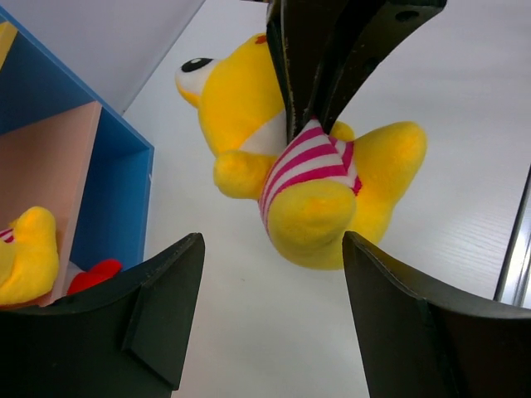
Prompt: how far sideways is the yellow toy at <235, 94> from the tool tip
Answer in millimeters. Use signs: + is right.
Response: -24

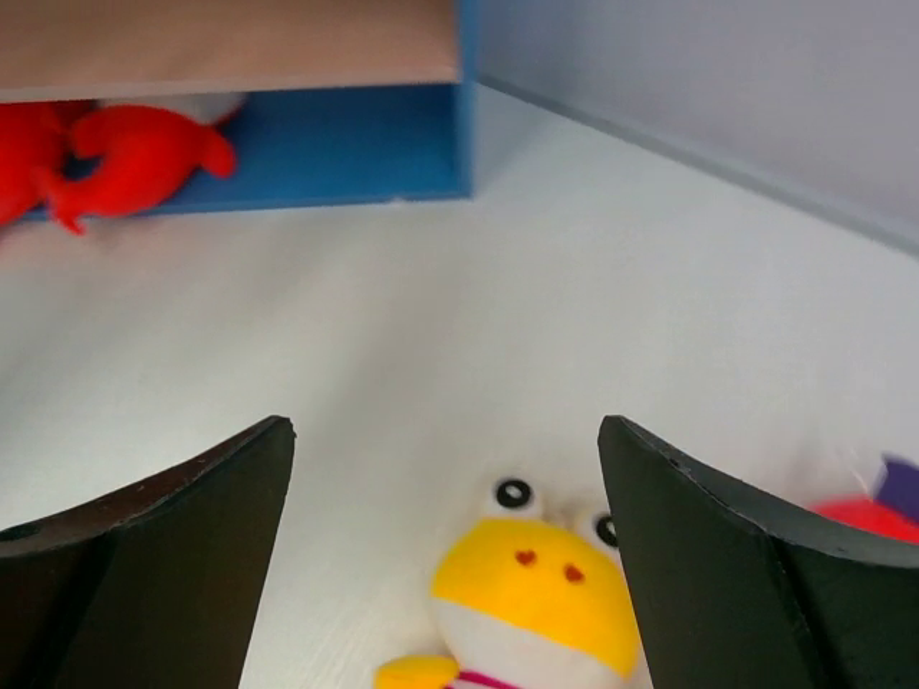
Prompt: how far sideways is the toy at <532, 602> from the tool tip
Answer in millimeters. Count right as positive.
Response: 43

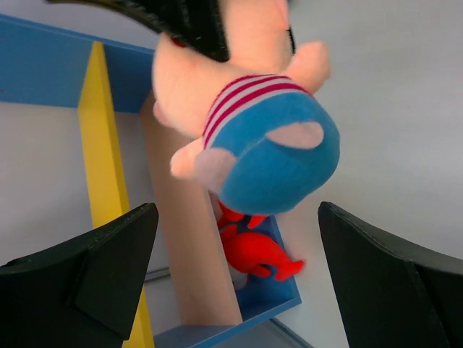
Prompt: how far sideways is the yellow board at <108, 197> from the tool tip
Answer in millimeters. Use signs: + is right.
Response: -194

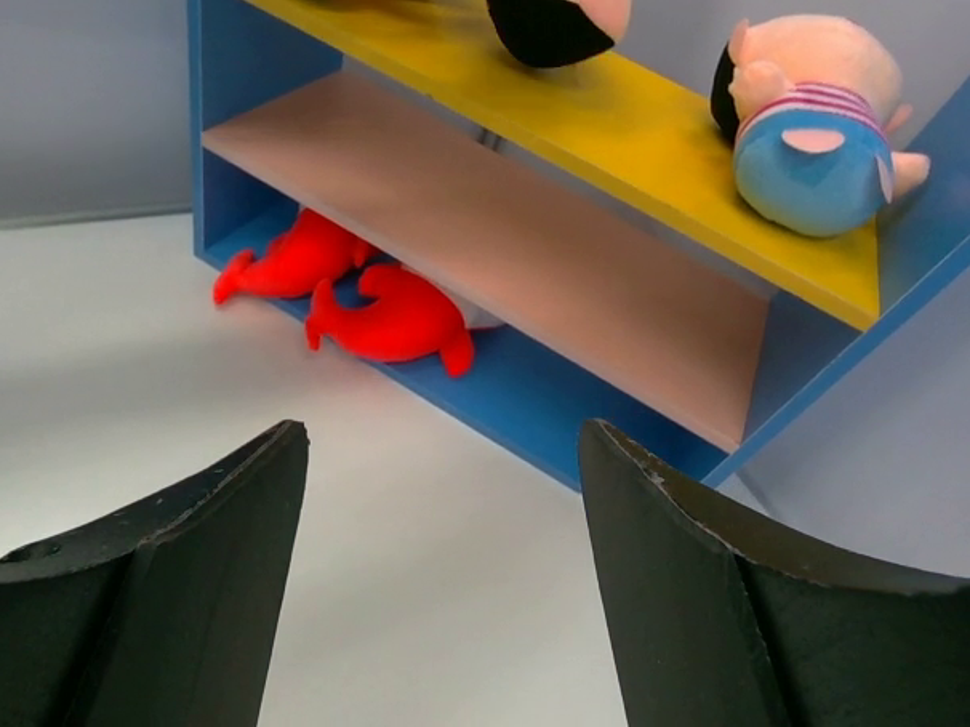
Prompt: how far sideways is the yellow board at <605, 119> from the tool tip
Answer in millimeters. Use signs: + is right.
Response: 105

